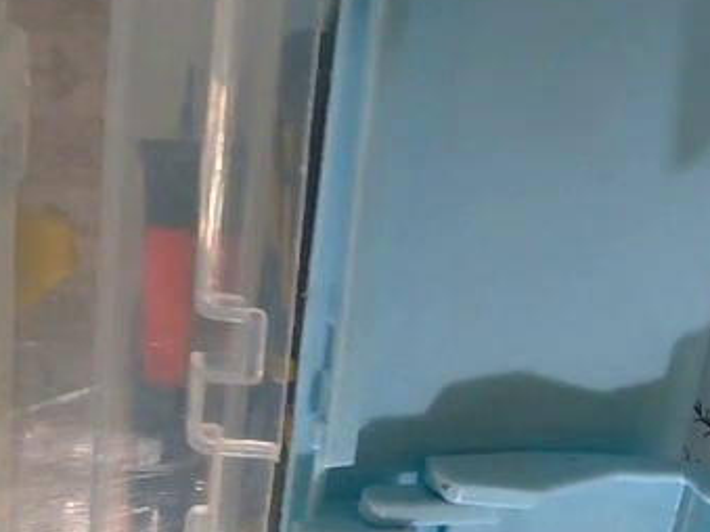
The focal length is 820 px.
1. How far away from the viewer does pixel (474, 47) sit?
Approx. 0.107 m
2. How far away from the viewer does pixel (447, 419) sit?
Approx. 0.116 m
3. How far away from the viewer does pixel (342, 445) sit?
Approx. 0.104 m
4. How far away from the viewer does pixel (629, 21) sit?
Approx. 0.113 m
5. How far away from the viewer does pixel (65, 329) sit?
Approx. 0.114 m
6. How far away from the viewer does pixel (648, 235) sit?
Approx. 0.121 m
